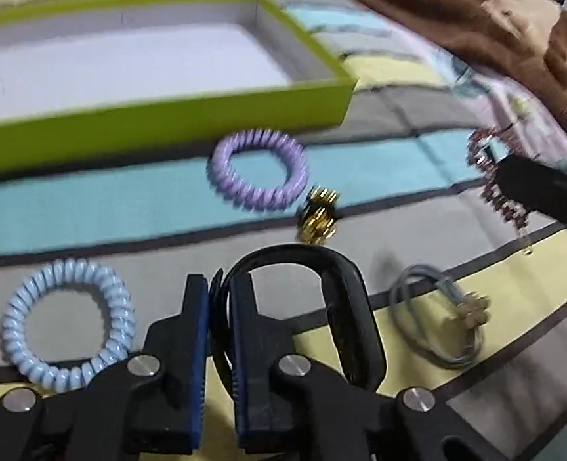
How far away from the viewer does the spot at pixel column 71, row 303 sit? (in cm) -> ~14.2 cm
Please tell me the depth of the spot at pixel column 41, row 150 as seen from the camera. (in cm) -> ~16.7 cm
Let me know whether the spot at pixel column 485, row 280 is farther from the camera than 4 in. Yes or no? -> yes
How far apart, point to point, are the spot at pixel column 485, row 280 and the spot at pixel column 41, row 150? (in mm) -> ~239 mm
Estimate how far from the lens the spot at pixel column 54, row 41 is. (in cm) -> ~24.6 cm
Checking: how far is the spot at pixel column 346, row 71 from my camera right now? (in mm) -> ~237 mm
